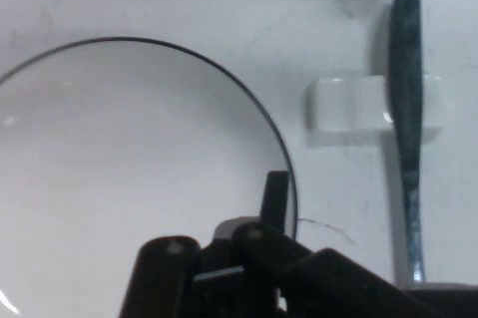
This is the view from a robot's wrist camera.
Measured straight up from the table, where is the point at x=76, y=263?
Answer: 0 mm
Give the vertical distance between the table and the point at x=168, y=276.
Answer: 213 mm
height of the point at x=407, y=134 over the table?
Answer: 18 mm
